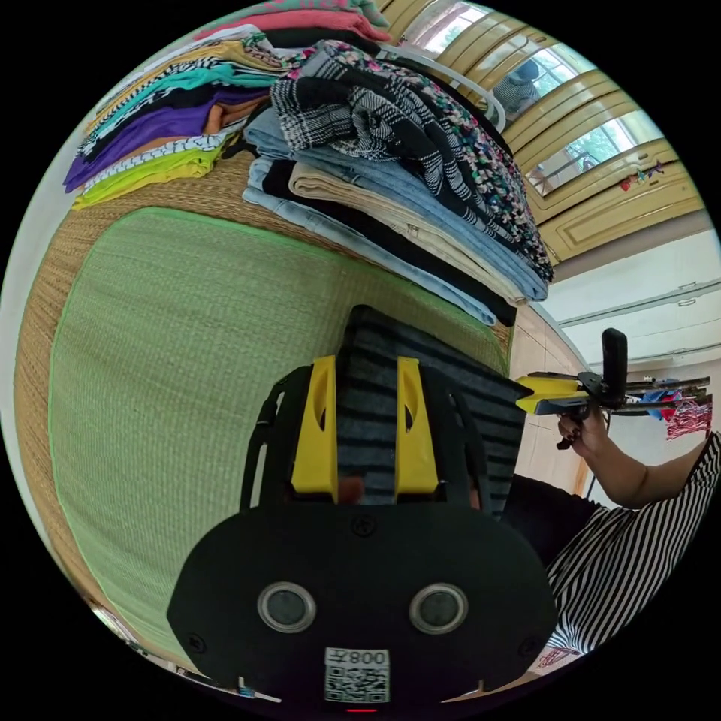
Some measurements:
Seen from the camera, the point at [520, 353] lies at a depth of 127.0 centimeters.
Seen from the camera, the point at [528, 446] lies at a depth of 128.7 centimeters.
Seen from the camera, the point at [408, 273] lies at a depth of 24.4 centimeters.
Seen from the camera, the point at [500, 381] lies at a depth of 23.5 centimeters.
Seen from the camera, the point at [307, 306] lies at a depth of 20.9 centimeters.
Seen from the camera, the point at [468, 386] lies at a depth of 23.1 centimeters.
